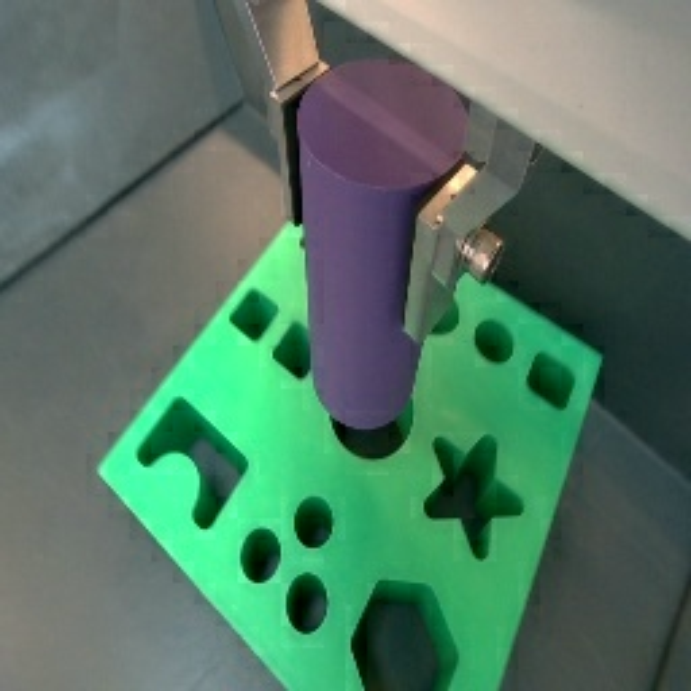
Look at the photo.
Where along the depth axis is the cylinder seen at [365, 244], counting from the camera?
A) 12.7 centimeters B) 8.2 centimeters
A
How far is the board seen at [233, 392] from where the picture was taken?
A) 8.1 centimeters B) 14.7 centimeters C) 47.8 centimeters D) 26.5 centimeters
D
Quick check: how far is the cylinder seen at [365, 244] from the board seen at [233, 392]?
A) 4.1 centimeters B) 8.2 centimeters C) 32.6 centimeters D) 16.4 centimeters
D
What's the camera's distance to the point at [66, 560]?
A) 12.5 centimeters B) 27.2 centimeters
B
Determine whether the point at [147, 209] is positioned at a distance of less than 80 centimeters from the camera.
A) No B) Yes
B
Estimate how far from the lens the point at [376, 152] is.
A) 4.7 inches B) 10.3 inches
A
